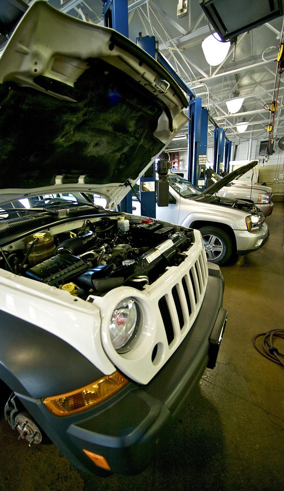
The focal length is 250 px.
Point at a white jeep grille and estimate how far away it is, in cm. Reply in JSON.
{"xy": [159, 314], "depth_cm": 153.6}
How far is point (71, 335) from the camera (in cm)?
128.6
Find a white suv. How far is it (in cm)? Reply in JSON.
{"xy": [214, 217], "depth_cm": 452.7}
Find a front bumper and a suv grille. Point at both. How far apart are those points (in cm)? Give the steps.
Front bumper: at (140, 402), depth ≈ 128.1 cm
Suv grille: at (183, 300), depth ≈ 179.1 cm
Gap across the image ≈ 51.3 cm
Depth gap = 179.1 − 128.1 = 51.0 cm
Distance = √(gap across the image² + depth gap²) = √(51.3² + 51.0²) = 72.3 cm
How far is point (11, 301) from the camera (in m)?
1.432
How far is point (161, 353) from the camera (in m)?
1.521
